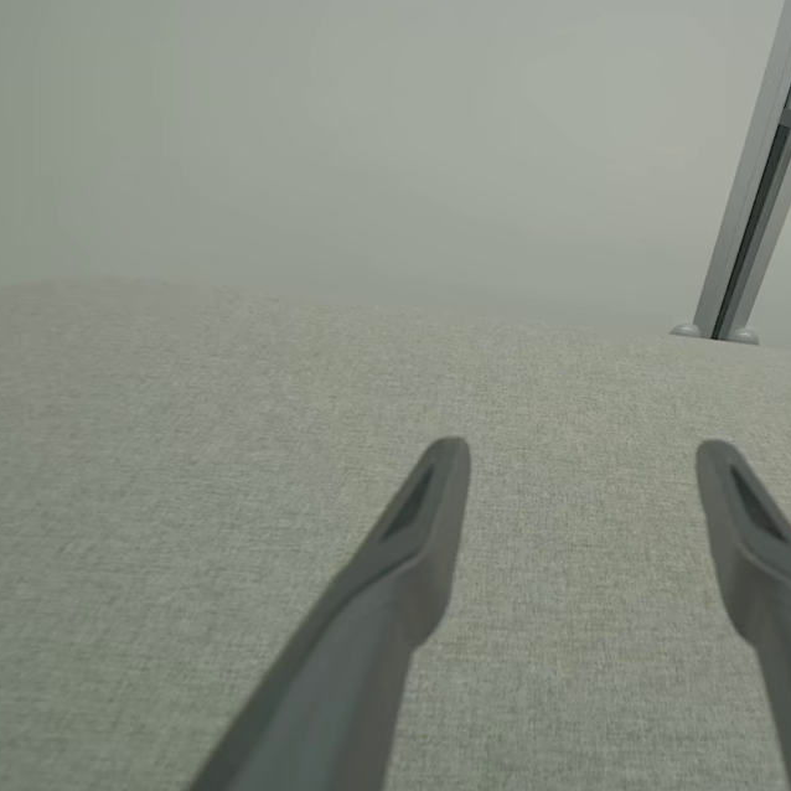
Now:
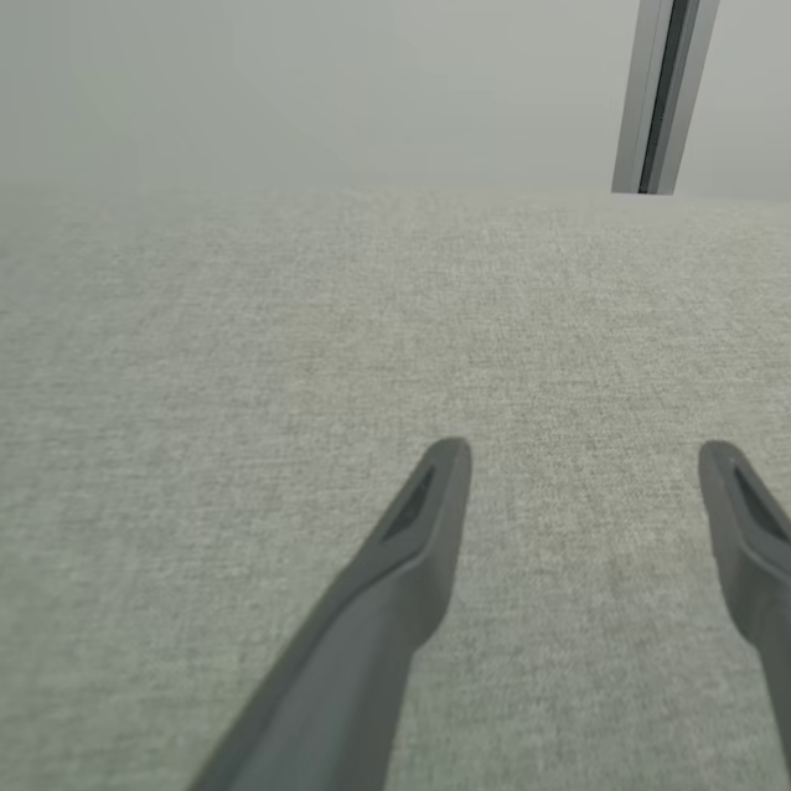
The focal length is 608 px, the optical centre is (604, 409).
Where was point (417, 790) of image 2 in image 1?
[599, 686]
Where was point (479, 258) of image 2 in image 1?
[616, 390]
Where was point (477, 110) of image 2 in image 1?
[598, 253]
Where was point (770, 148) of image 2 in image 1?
out of view
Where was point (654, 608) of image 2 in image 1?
[724, 620]
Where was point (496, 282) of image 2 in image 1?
[628, 409]
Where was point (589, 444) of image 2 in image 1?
[689, 523]
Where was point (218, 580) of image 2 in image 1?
[489, 571]
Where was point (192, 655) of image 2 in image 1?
[482, 606]
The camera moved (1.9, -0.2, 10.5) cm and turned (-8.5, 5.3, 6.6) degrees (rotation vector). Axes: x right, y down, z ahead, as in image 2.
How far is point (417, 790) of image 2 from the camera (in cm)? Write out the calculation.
Match in image 1: (599, 686)
Lens distortion: too large to triangulate
Estimated depth ≈ 9.7 cm
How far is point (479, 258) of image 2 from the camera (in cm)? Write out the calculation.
Match in image 1: (616, 390)
Lens distortion: small
Corrected for the turn = (616, 390) rotated by (8.5, -5.3, -6.6) degrees = (552, 301)
Parallax in x = 552 - 479 = 73 px
Pixels from centre = 552 - 604 = -52 px
Depth = (focal length · move right - pixels from centre · move ahead) / parallax = (608 · 1.9 - (-52) · 10.5) / 73 = (1155.2 - (-546)) / 73 = 1701.2 / 73 = 23.3 cm
